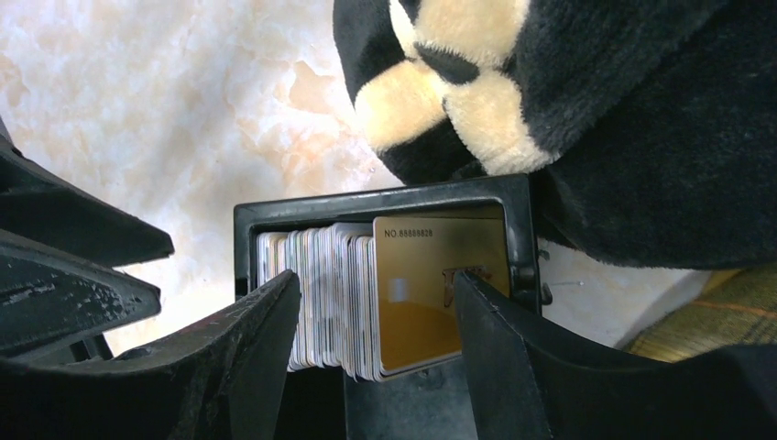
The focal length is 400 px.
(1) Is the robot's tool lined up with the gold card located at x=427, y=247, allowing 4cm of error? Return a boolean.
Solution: True
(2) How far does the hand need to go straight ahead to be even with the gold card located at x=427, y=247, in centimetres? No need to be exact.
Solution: 1
